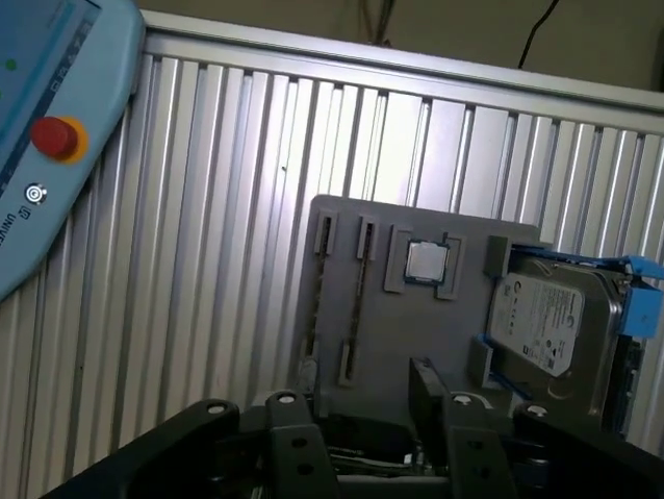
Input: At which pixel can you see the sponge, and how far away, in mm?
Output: I don't see any sponge in this image.
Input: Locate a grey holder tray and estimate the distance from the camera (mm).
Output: (405, 323), 367 millimetres
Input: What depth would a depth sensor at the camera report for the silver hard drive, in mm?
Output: Around 275 millimetres
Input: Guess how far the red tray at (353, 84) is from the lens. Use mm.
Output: No red tray in view, so I can't say.
